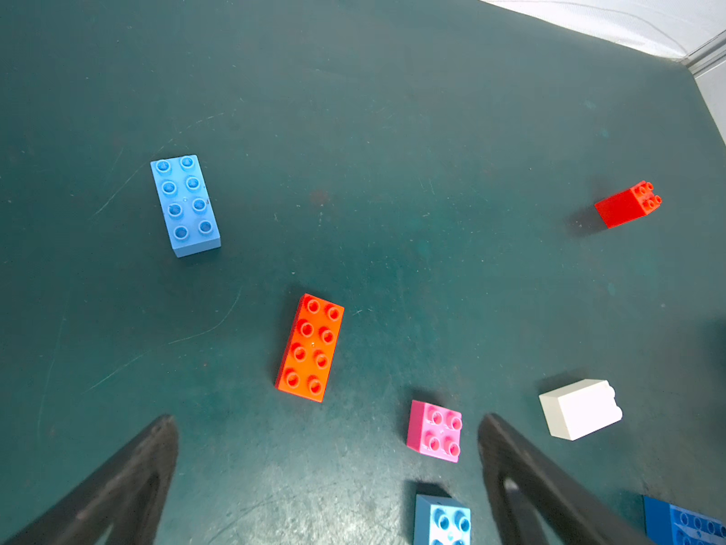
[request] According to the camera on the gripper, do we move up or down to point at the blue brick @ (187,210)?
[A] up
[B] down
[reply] [A]
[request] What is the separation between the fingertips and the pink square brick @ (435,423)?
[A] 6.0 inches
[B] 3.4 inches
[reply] [A]
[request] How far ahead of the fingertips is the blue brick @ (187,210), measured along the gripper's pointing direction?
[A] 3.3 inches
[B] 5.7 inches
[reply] [B]
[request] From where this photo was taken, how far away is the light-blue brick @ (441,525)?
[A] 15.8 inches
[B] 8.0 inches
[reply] [B]
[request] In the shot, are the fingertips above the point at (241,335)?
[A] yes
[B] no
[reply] [B]
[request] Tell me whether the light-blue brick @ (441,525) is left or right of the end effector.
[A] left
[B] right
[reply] [B]
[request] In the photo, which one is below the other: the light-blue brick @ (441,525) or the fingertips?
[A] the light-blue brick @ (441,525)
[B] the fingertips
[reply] [A]
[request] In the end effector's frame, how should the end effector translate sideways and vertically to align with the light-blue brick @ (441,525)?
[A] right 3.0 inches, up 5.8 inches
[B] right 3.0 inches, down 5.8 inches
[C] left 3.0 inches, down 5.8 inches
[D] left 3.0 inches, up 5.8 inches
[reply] [B]
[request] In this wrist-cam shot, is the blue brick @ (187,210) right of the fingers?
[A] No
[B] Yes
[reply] [A]
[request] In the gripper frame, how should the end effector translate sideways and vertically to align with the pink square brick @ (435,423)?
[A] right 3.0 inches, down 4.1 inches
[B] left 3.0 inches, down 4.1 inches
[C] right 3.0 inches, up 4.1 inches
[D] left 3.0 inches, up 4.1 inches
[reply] [A]
